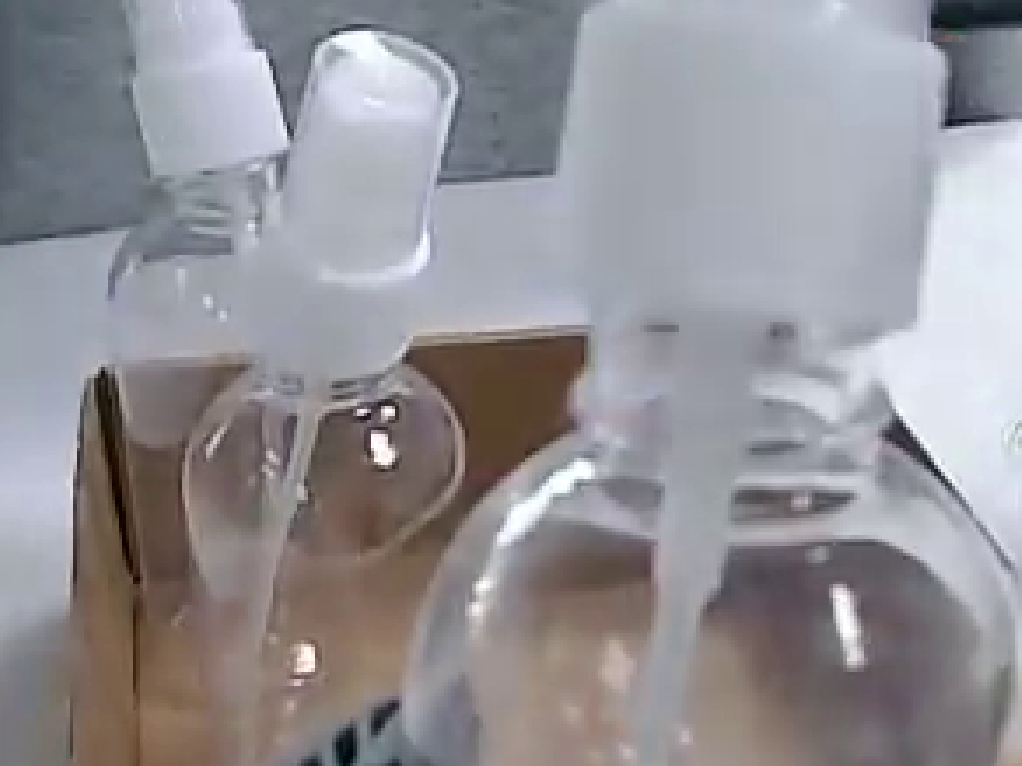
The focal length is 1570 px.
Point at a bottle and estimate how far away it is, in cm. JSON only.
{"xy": [330, 456], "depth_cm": 24.2}
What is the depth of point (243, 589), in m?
0.26
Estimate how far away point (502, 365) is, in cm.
36.0
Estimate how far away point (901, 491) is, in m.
0.10
